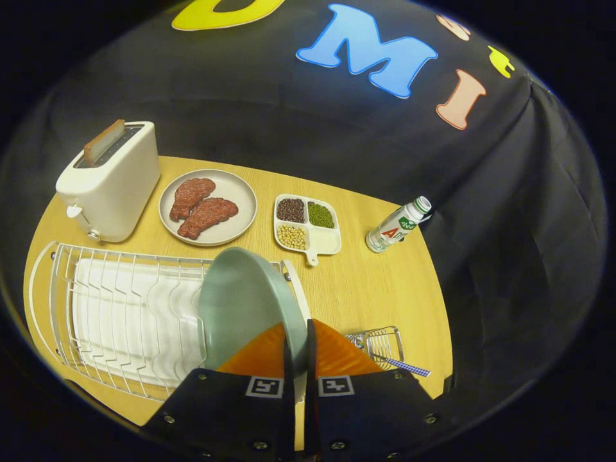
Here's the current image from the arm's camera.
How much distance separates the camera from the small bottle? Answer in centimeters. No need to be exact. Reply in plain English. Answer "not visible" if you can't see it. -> Along the camera's viewing axis, the small bottle is 44 centimeters out.
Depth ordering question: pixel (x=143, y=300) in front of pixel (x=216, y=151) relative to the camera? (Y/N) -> Y.
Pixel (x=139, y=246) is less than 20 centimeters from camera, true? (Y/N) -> N.
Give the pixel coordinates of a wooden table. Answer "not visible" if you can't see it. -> (x=376, y=289)
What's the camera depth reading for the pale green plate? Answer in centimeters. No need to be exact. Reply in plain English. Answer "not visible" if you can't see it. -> The camera is separated from the pale green plate by 20 centimeters.
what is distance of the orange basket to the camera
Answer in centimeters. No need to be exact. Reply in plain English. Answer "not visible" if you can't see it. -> not visible
